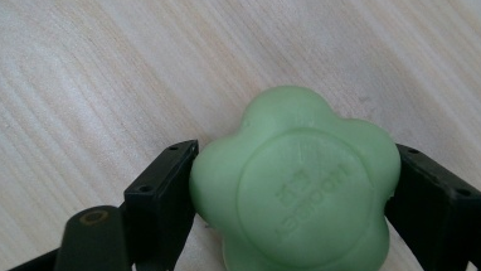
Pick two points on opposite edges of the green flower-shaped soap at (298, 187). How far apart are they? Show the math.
True size ≈ 5.3 cm
Edges: (190, 187), (393, 187)
Apparent size = 393 − 190 = 203 px
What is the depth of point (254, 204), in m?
0.064
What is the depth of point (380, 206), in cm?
6.8
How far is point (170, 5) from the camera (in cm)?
10.7
